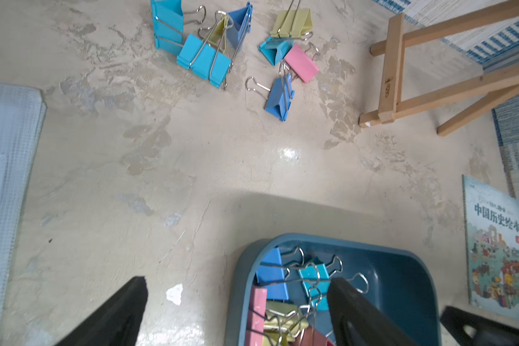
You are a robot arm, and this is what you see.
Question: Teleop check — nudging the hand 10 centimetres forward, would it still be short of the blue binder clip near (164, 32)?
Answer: Yes.

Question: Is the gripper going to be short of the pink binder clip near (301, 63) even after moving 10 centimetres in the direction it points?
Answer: Yes.

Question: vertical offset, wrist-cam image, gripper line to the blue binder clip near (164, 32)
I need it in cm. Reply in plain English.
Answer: In the gripper frame, the blue binder clip near (164, 32)'s up/down displacement from the approach line is 11.7 centimetres up.

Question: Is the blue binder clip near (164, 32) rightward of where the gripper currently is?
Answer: No.

